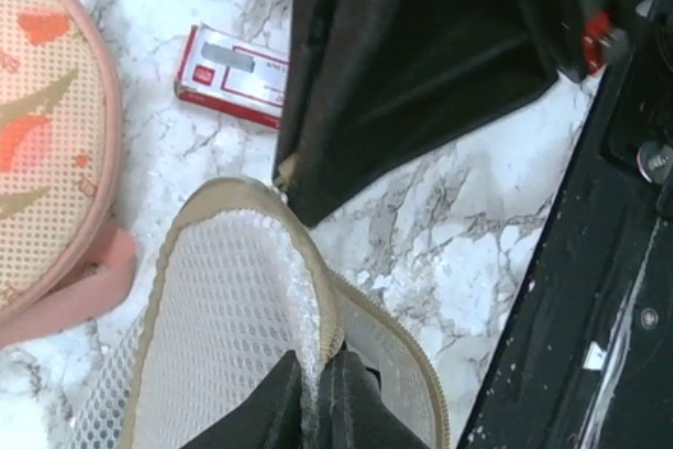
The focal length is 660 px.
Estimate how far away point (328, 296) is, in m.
0.14
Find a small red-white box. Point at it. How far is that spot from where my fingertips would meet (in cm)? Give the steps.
Where the fingertips would meet: at (316, 365), depth ≈ 14.9 cm
Small red-white box: at (232, 73), depth ≈ 34.1 cm
Ahead = object depth - fingertip depth = 34.1 - 14.9 = 19.2 cm
Right of the fingertips ≈ -5.3 cm
Down from the fingertips ≈ -12.7 cm
Straight-line distance = √(ahead² + right² + down²) = √(19.2² + (-5.3)² + (-12.7)²) = 23.6 cm
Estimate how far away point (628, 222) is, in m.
0.40
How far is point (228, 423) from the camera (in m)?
0.10
